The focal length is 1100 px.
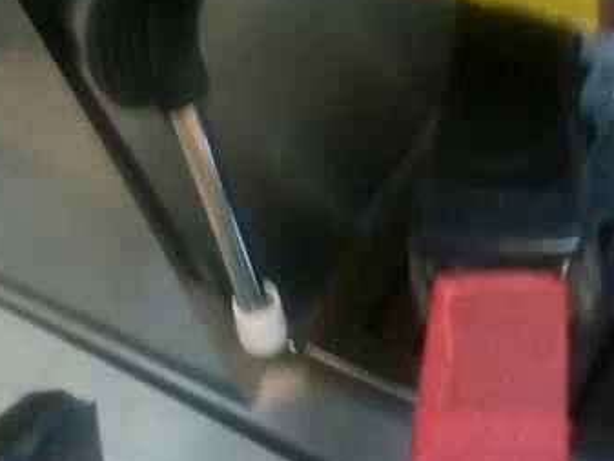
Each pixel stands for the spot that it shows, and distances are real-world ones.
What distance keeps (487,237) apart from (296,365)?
164mm

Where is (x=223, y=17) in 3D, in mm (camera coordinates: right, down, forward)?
(-18, -47, 243)

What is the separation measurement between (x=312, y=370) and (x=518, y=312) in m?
0.168

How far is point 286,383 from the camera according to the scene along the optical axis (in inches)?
12.57

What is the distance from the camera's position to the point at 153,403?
1.073 ft

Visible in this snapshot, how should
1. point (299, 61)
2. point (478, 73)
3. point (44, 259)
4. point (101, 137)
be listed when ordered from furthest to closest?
point (44, 259) → point (299, 61) → point (101, 137) → point (478, 73)

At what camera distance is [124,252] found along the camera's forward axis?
288 millimetres

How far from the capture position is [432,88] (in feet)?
1.180

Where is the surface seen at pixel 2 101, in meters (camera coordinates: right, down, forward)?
(-0.070, -0.030, 0.259)

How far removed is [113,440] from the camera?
1.059ft

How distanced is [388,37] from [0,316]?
15.1 cm

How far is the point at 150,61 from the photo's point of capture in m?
0.217

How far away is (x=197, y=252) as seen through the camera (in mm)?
274

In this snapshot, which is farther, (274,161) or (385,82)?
(385,82)

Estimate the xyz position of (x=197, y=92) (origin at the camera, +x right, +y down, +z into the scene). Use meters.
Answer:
(-0.022, -0.028, 0.228)

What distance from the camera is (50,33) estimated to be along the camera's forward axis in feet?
0.727

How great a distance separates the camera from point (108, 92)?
223mm

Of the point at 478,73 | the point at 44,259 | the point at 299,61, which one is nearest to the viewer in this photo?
the point at 478,73

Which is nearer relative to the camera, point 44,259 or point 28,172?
point 28,172

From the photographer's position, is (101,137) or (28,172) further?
(28,172)

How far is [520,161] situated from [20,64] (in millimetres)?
117

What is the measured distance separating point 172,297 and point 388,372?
0.066m

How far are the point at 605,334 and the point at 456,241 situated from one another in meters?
0.154
